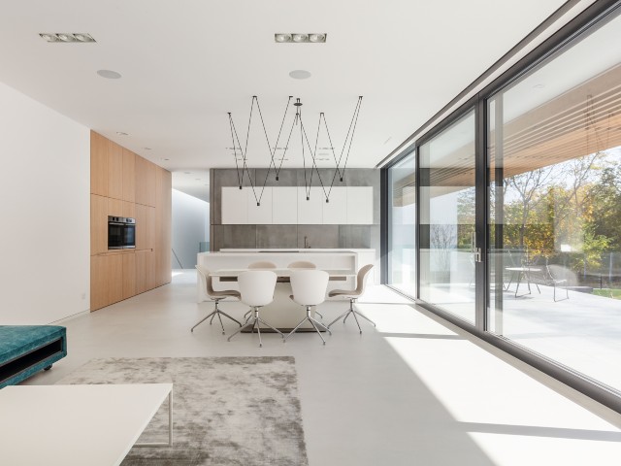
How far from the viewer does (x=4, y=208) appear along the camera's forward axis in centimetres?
480

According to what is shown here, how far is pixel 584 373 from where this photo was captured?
3.33 meters

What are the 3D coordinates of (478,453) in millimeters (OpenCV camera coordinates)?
(925, 1213, 2344)

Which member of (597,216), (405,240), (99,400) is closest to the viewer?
(99,400)

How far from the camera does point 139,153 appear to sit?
8.69m

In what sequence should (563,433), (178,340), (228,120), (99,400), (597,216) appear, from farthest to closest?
(228,120) → (178,340) → (597,216) → (563,433) → (99,400)

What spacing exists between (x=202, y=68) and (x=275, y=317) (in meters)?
3.09

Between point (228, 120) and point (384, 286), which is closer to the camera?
point (228, 120)

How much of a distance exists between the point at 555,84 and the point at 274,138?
15.1ft

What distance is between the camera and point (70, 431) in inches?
70.9

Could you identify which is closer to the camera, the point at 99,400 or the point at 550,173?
the point at 99,400

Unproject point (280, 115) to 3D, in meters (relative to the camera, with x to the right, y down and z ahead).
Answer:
(-0.42, -1.66, 6.02)

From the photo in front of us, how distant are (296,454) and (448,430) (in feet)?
3.23

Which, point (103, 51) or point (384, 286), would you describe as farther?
point (384, 286)

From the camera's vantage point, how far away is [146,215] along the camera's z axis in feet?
30.1

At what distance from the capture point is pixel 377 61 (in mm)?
4199

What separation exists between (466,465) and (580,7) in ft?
10.6

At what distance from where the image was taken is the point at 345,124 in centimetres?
661

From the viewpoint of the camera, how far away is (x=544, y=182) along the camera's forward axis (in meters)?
3.75

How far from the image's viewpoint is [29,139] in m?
5.24

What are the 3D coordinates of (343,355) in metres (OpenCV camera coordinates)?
(0.34, 1.23, 4.29)

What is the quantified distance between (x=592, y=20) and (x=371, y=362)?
332 cm

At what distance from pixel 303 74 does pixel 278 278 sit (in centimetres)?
239
